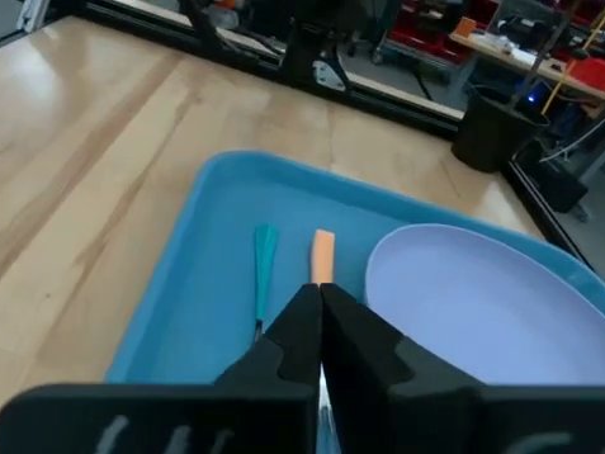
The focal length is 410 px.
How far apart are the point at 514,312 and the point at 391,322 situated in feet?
0.455

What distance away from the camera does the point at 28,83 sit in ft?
1.330

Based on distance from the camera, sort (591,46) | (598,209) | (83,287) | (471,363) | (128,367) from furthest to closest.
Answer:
1. (598,209)
2. (591,46)
3. (471,363)
4. (83,287)
5. (128,367)

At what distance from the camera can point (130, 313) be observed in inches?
9.91

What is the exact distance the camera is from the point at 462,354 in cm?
31.1

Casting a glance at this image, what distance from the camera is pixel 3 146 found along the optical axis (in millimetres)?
325

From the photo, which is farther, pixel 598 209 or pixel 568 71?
pixel 598 209

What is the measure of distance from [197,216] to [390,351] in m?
0.270

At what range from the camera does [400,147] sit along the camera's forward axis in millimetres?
593

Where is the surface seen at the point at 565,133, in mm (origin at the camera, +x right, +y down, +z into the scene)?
(1906, -679, 3106)

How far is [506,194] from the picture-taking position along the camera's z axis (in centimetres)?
59.2

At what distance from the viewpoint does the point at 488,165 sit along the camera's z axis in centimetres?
62.0

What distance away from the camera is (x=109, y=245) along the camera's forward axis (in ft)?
0.939

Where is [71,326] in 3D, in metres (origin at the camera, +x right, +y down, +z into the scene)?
(-0.136, 0.059, 0.232)

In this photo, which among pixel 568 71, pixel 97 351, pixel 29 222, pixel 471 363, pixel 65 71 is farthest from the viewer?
pixel 568 71

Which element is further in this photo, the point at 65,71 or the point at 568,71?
the point at 568,71

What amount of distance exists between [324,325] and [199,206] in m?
0.261

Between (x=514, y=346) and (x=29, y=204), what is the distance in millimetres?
390

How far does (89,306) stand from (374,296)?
0.200 meters

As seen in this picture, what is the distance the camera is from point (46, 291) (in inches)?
9.55

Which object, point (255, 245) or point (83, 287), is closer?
point (83, 287)

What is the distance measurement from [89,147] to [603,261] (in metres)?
2.623

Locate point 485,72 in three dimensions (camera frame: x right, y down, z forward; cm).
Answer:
(119.9, -101.7, 278.7)
